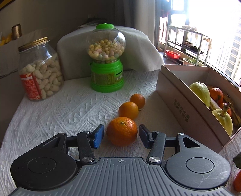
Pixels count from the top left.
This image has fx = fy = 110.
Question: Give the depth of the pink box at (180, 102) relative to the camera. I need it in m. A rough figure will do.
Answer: 0.18 metres or so.

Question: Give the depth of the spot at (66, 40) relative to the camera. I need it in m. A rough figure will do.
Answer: 0.24 metres or so.

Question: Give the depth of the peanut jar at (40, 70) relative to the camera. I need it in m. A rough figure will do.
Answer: 0.20 metres or so.

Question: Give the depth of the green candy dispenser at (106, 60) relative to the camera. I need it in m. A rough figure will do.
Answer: 0.22 metres or so.

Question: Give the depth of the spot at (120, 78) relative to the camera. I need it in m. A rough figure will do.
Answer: 0.26 metres or so.

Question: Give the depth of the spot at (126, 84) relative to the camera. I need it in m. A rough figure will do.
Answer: 0.29 metres or so.

